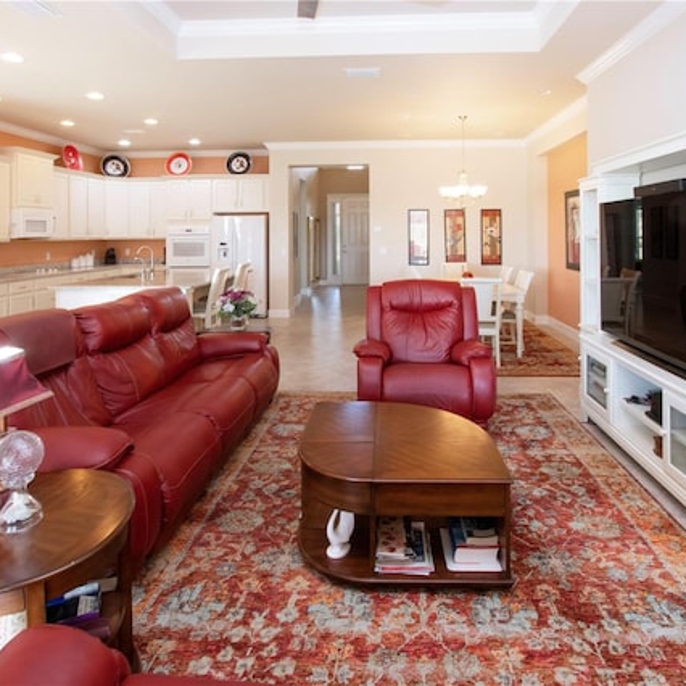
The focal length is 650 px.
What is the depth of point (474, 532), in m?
2.52
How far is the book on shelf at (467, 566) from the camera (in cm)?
242.0
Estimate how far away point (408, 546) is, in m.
2.49
